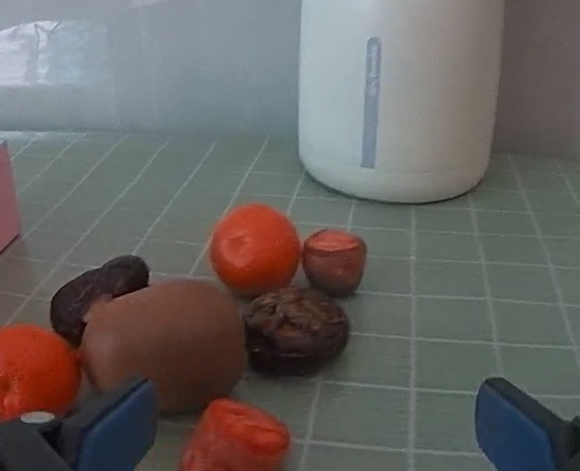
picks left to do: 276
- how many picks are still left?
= 276 picks
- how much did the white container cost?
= can't tell from the photo
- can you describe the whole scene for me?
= a few fruit-like items, including two orange round ones, a smooth brown oval one and some dark wrinkled ones, are grouped on a greenish surface with a pale grid of lines. a white rounded container stands behind them, and part of something pink shows at the left edge. two blue-grey gripper fingers poke in at the bottom.
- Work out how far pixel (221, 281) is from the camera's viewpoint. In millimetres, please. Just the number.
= 287
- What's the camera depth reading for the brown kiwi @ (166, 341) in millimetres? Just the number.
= 208
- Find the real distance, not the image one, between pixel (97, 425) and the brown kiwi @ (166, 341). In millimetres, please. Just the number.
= 109
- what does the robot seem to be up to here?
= probably picking up or sorting fruit-like items
